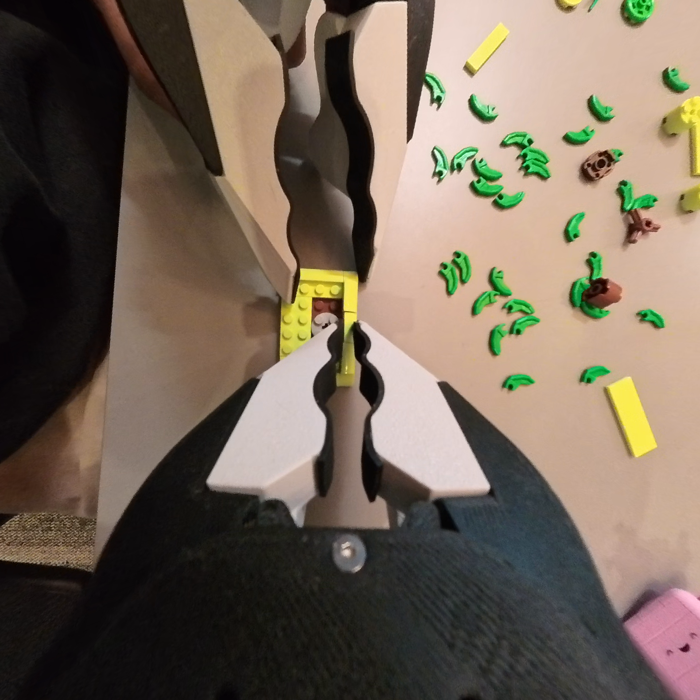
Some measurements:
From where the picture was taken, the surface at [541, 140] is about 0.18 m away.
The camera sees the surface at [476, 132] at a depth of 0.17 m.
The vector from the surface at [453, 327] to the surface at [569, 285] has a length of 0.08 m.
